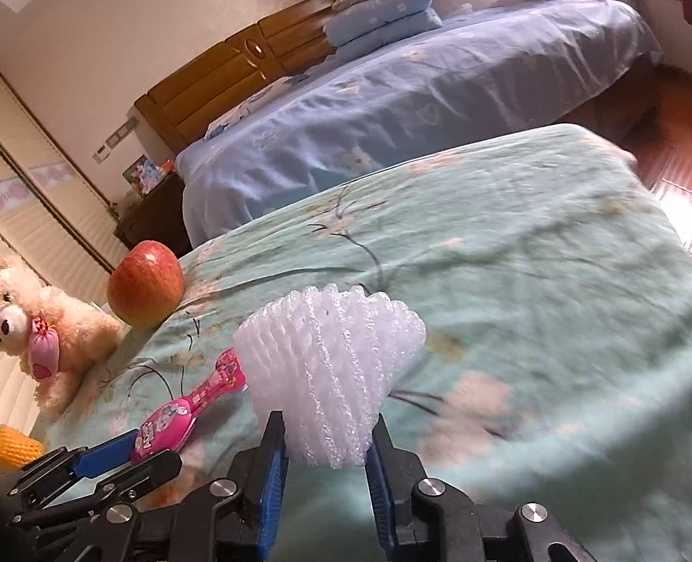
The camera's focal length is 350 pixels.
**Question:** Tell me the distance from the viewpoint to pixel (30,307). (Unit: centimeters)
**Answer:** 30.3 centimeters.

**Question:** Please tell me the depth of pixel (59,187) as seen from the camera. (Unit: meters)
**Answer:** It's 1.387 meters away.

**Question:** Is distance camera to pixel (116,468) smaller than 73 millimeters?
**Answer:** no

